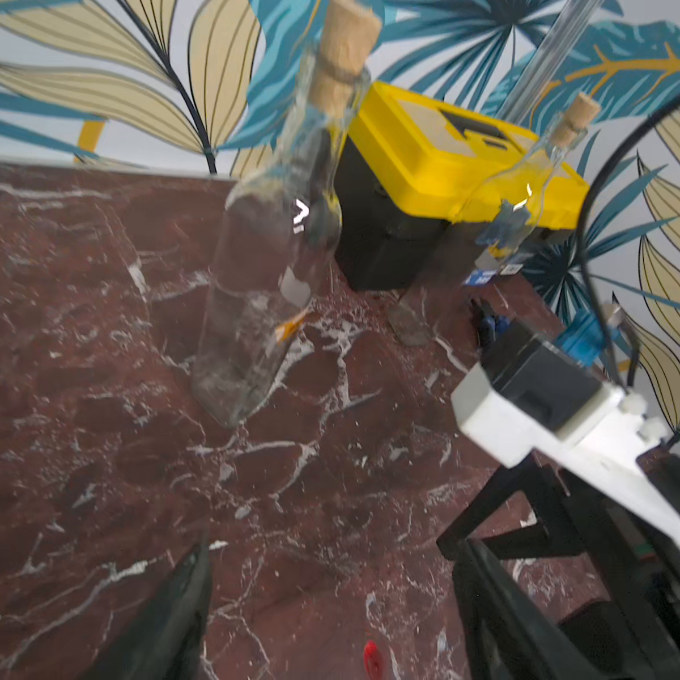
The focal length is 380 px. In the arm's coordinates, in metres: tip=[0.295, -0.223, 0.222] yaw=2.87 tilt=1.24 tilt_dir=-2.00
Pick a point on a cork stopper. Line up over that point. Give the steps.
Cork stopper: at (353, 24)
Where the gripper would land: (197, 647)
Error right in the image: about -0.022 m, ignoring height (the point only appears right of the landing spot because of the viewpoint)
Error up in the image: about 0.152 m
Image right, in the arm's axes = (cos(yaw), sin(yaw)) = (cos(2.87), sin(2.87)) = (-0.963, 0.268)
Image up, in the arm's axes = (-sin(yaw), cos(yaw)) = (-0.268, -0.963)
Move = error right * image right + error up * image up = -0.022 * (-0.963, 0.268) + 0.152 * (-0.268, -0.963) = (-0.020, -0.152) m
New position = tip + move = (0.295, -0.223) + (-0.020, -0.152) = (0.275, -0.375) m
Distance to move = sqrt((-0.020)^2 + (-0.152)^2) = 0.153 m
Already lined up (within 0.02 m)? 0.153 >= 0.02, so no
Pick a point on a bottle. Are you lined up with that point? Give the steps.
Bottle: at (281, 216)
Where the gripper would land: (197, 647)
Error right in the image: about -0.024 m, ignoring height (the point only appears right of the landing spot because of the viewpoint)
Error up in the image: about 0.145 m
Image right, in the arm's axes = (cos(yaw), sin(yaw)) = (cos(2.87), sin(2.87)) = (-0.963, 0.268)
Image up, in the arm's axes = (-sin(yaw), cos(yaw)) = (-0.268, -0.963)
Move = error right * image right + error up * image up = -0.024 * (-0.963, 0.268) + 0.145 * (-0.268, -0.963) = (-0.016, -0.146) m
New position = tip + move = (0.295, -0.223) + (-0.016, -0.146) = (0.279, -0.369) m
Distance to move = sqrt((-0.016)^2 + (-0.146)^2) = 0.147 m
Lined up (within 0.02 m)? 0.147 >= 0.02, so no
